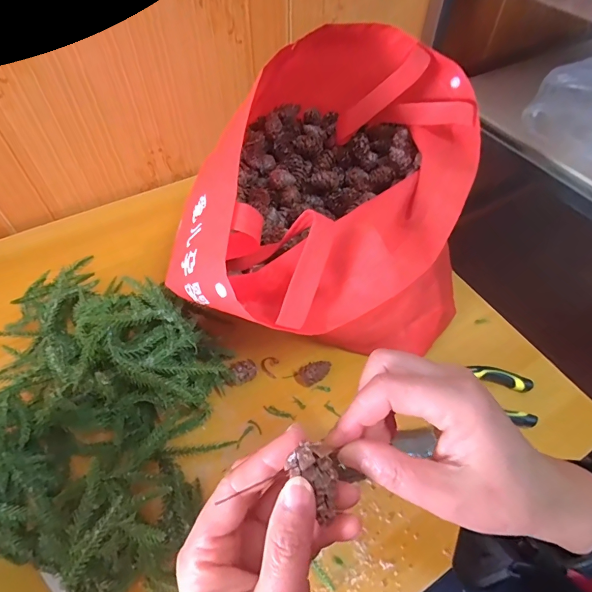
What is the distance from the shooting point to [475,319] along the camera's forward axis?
47.9 cm

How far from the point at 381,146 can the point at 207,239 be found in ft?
0.927

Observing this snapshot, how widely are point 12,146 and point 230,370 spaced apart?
15.42 inches

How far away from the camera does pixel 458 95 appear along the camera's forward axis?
1.525 ft

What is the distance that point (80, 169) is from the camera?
0.554 meters

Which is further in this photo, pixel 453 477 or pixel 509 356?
pixel 509 356

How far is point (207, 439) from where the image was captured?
0.393 m

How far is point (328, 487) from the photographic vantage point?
0.178 meters

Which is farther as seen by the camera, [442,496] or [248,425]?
[248,425]

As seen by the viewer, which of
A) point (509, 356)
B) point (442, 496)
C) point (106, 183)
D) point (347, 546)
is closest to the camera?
point (442, 496)

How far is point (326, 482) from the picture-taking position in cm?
17.8

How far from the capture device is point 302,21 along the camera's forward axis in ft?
1.854

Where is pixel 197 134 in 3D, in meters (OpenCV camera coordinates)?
(-0.149, -0.244, 0.606)

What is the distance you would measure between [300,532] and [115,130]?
1.813 ft

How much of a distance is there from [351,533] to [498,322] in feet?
1.226

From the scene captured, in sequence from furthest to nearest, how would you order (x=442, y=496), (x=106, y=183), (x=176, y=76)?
1. (x=106, y=183)
2. (x=176, y=76)
3. (x=442, y=496)

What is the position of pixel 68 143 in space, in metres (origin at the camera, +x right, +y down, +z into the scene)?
(-0.297, -0.199, 0.524)

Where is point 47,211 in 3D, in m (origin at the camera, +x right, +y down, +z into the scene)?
(-0.356, -0.120, 0.574)

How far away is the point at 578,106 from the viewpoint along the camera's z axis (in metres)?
0.564

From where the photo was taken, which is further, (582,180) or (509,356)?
(582,180)

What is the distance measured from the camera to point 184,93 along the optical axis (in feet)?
1.820

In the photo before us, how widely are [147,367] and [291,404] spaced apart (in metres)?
0.148

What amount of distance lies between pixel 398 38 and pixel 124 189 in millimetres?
424
